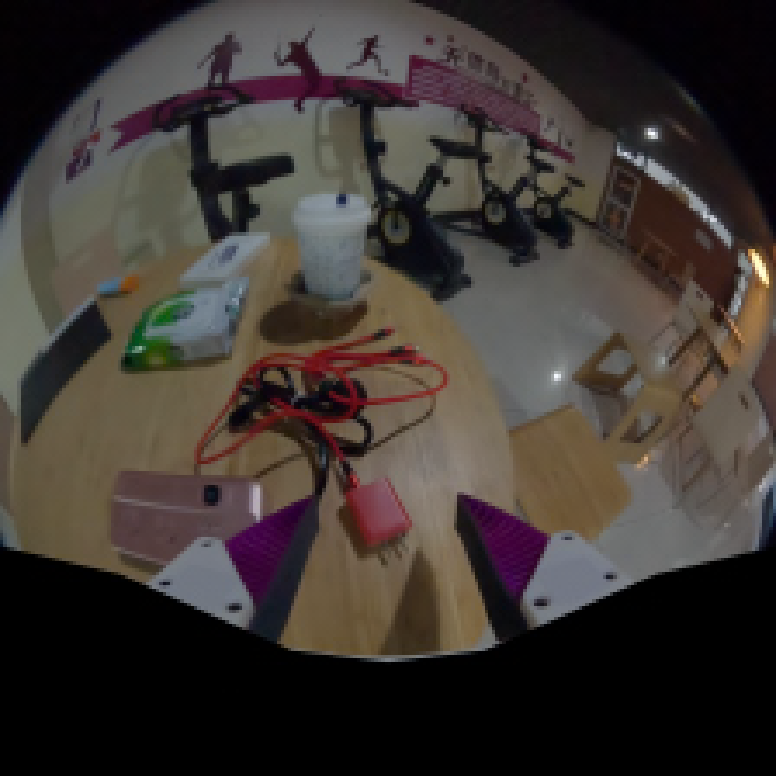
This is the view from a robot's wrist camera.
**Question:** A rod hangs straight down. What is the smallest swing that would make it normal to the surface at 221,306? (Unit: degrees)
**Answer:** 6°.

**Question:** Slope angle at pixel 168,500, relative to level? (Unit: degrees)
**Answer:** 1°.

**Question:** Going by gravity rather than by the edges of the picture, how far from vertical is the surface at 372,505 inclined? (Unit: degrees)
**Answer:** 86°.

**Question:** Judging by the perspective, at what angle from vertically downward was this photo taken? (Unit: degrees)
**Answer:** 40°.

